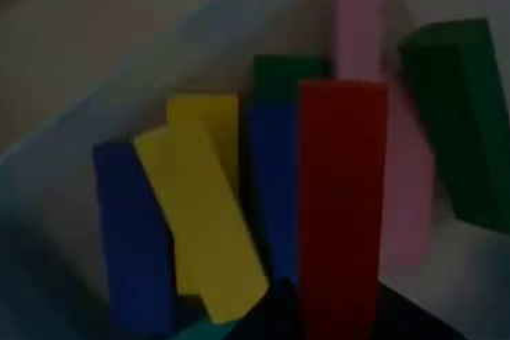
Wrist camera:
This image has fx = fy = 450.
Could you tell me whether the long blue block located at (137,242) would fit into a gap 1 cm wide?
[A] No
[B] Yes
A

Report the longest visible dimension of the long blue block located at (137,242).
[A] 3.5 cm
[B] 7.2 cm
B

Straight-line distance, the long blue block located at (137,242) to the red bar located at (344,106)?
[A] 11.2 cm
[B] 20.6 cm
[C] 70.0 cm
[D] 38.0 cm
A

